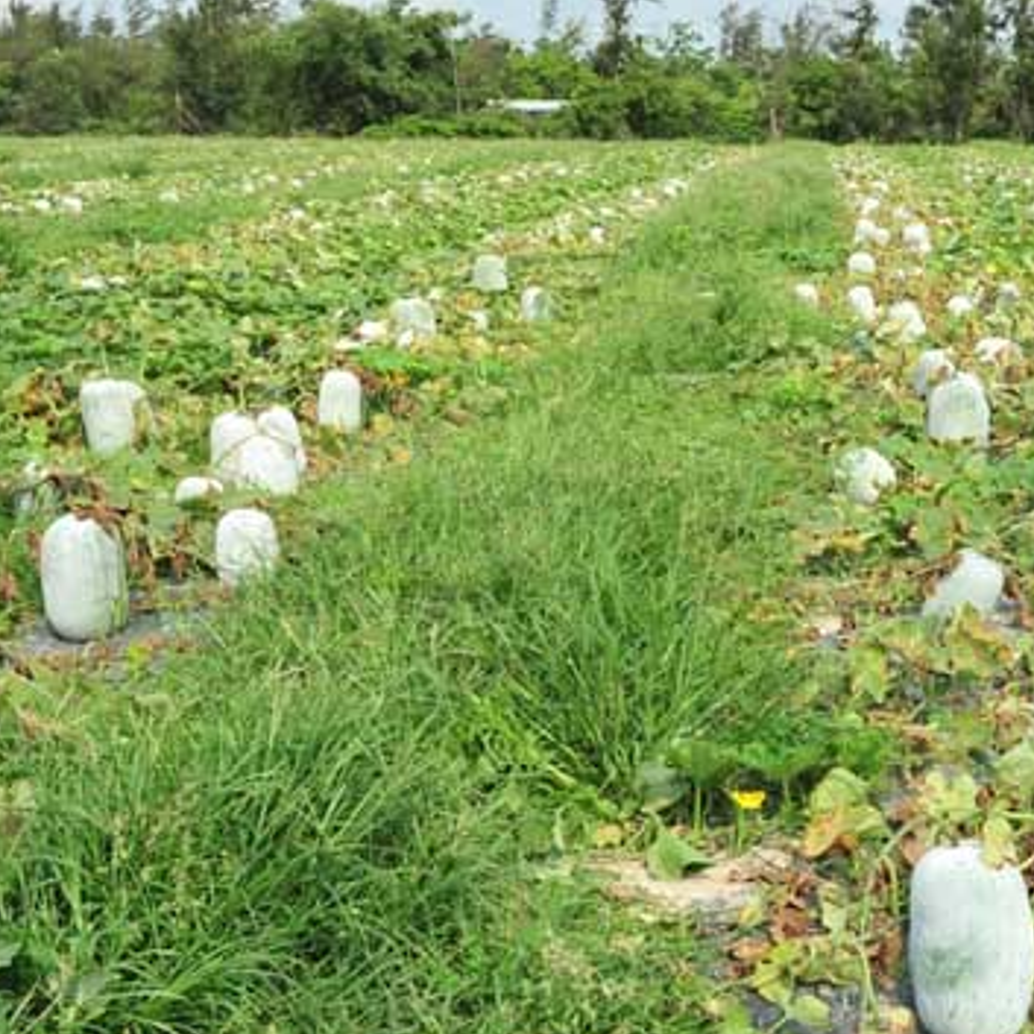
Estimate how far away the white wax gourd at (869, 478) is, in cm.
355.3
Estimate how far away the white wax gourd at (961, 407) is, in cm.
396.1
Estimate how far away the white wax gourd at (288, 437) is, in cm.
378.8
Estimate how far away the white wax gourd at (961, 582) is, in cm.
284.8
